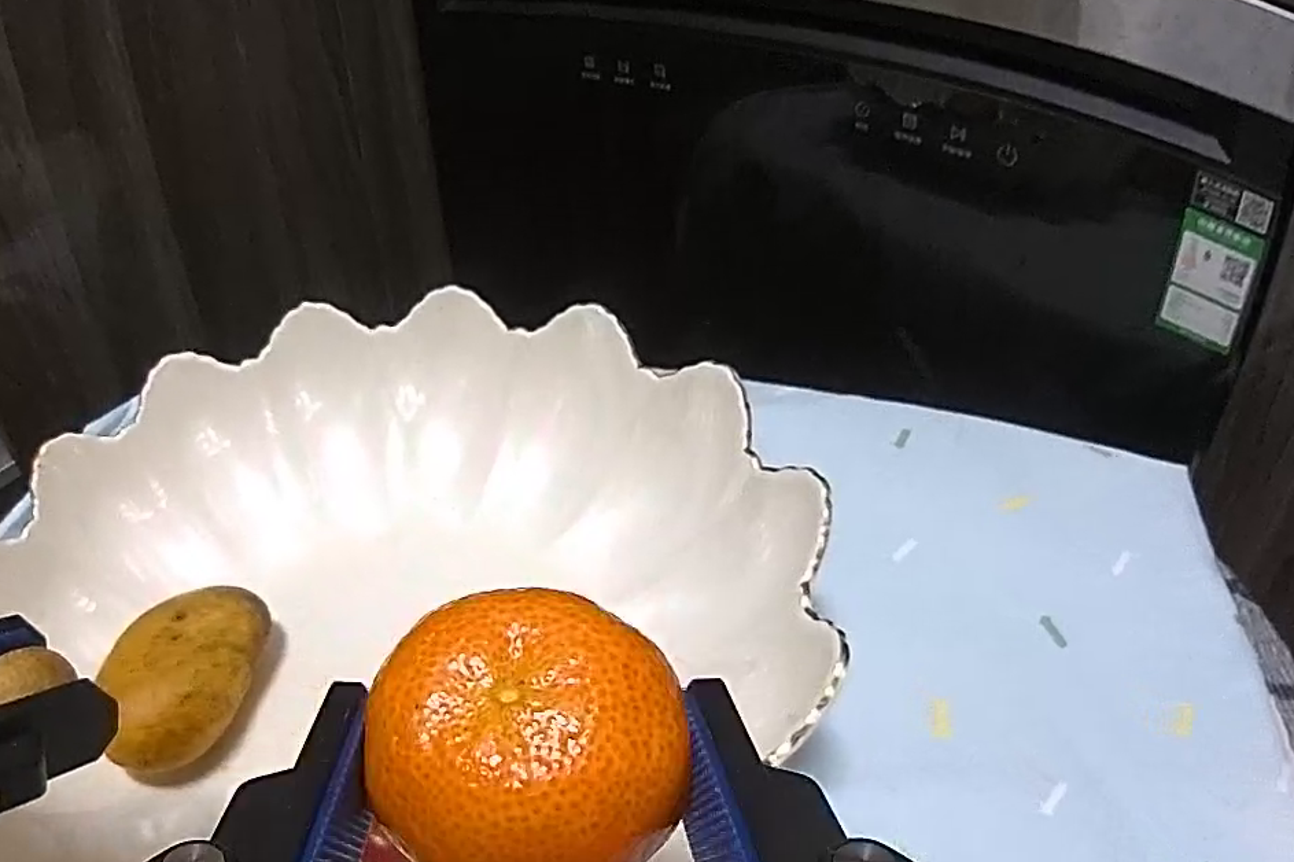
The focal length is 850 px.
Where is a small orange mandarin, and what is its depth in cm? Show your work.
Location: (523, 714)
Opposite edges: (365, 756), (687, 738)
Apparent size = sqrt((687 - 365)^2 + (756 - 738)^2) = 323 px
True size ≈ 3.9 cm
Depth = focal length * true size / apparent size = 850 * 3.9 / 323 = 10.3 cm
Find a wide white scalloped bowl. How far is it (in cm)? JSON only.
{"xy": [356, 472], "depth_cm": 33.6}
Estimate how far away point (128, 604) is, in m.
0.290
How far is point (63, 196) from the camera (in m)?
0.479
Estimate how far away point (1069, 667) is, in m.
0.247
